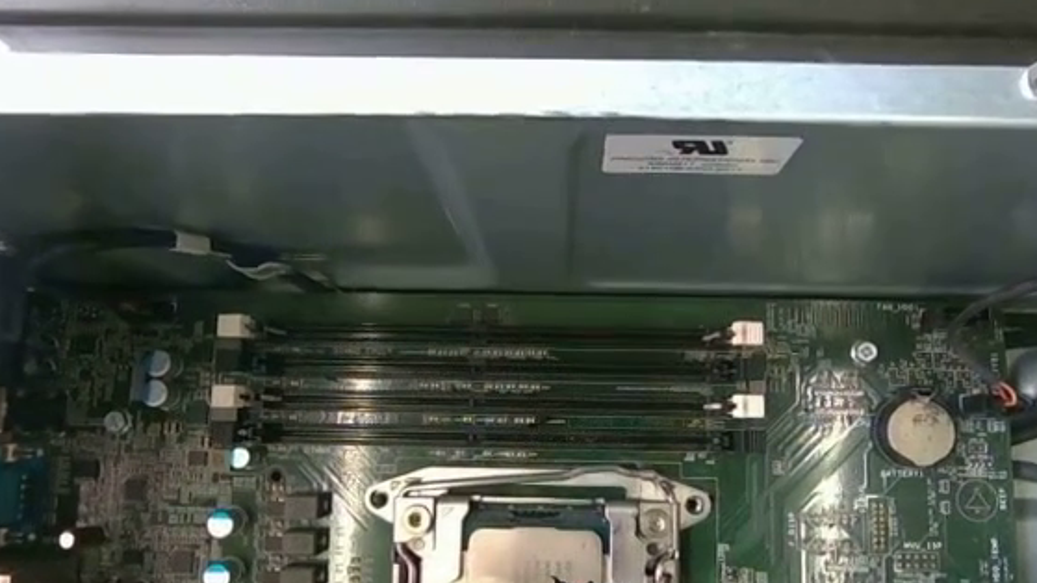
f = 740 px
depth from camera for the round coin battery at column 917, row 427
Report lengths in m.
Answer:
Approx. 0.217 m.
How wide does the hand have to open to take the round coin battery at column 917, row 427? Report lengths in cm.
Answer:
Approx. 2.4 cm.
